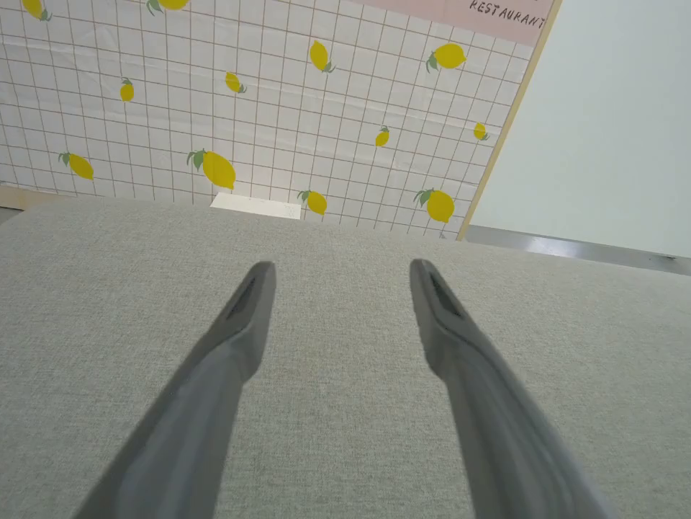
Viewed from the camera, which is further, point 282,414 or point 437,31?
point 437,31

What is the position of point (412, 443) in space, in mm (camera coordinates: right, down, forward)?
(38, 107, 209)

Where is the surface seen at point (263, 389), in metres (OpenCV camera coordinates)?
(-0.051, 0.080, 0.217)

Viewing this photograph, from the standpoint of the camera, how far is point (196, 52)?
71.0 cm

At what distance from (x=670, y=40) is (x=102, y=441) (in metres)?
1.429

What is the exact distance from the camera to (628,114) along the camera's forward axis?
3.384 ft

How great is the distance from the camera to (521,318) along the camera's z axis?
0.330 metres

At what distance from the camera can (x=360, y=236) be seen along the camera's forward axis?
1.348 ft

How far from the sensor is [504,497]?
5.6cm

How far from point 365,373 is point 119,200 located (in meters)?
0.354

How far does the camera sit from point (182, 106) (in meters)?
0.770

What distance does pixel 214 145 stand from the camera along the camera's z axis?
0.827 meters

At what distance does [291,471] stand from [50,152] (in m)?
1.005

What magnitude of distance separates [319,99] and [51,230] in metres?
0.621

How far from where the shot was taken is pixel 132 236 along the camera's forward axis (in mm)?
328

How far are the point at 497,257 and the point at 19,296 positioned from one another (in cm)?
47.1

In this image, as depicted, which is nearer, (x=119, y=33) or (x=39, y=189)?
(x=119, y=33)

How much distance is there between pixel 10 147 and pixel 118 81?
1.140 feet

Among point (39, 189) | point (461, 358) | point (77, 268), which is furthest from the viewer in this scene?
point (39, 189)

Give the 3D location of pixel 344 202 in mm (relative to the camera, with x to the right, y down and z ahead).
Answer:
(-4, -154, 943)

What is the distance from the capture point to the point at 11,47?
665mm

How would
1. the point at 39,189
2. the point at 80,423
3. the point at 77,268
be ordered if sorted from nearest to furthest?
1. the point at 80,423
2. the point at 77,268
3. the point at 39,189
